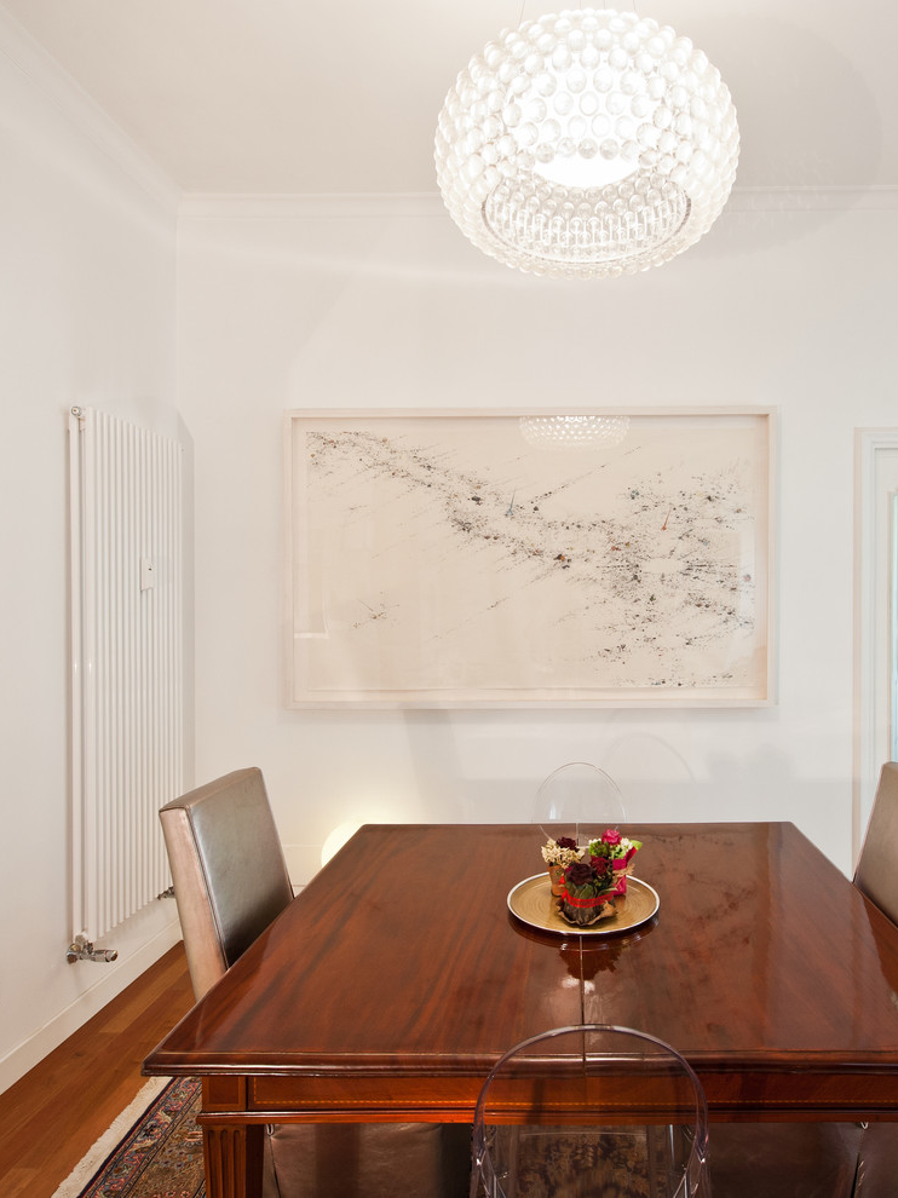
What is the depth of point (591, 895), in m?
1.560
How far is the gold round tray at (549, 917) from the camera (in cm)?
164.6
